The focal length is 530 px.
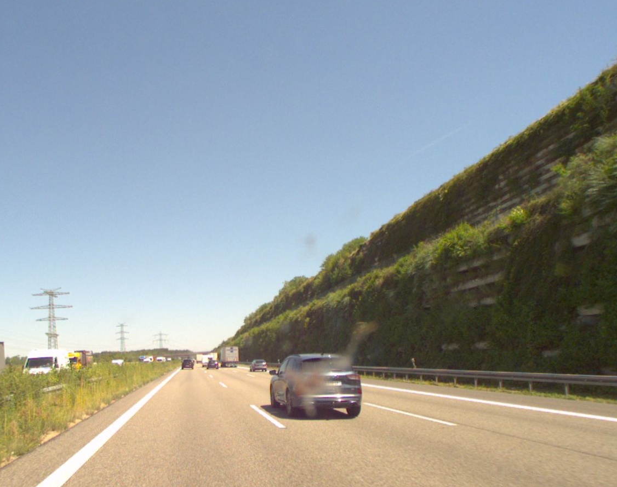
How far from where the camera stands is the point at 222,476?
6.40 metres

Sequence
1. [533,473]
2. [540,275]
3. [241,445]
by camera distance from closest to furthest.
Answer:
[533,473]
[241,445]
[540,275]

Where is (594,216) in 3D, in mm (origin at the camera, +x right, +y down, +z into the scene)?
(11528, -762, 26745)

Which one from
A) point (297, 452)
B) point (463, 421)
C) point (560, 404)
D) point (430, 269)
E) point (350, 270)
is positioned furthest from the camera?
point (350, 270)

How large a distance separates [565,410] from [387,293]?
33.3m

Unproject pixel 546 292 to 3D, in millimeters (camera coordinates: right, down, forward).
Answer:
(10565, 2542, 28092)

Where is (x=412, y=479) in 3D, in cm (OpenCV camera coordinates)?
(125, 286, 661)

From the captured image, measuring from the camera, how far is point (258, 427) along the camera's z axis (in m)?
11.4

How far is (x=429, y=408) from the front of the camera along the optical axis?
53.2 feet

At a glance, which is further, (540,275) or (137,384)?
(540,275)

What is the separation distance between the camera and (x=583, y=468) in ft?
24.9

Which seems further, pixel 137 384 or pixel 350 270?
pixel 350 270

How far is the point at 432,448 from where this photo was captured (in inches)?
350

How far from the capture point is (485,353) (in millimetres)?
32117

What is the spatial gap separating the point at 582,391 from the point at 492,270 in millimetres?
11558

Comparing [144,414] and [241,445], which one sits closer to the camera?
[241,445]

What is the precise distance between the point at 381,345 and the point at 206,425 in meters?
37.6

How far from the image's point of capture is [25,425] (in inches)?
340

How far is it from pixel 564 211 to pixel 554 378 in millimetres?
9785

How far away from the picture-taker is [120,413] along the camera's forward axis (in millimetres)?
13819

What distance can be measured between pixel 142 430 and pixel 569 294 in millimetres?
21386

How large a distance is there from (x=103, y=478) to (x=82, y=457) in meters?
1.65

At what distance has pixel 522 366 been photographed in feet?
92.4
